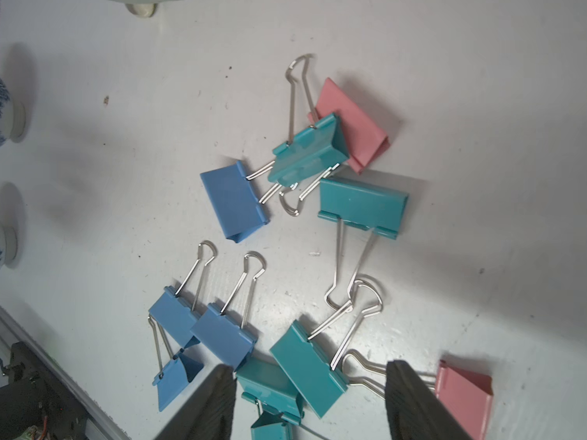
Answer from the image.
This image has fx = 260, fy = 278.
My fingers reach the pink binder clip located at (357, 119) once I move 3.3cm to the right, 7.0cm up and 9.0cm forward.
With respect to the gripper tips, the lateral displacement of the teal clip located at (308, 367) is 0.7cm to the right.
The remaining forward travel before the fingers are even with the teal clip located at (308, 367) is 4.5cm.
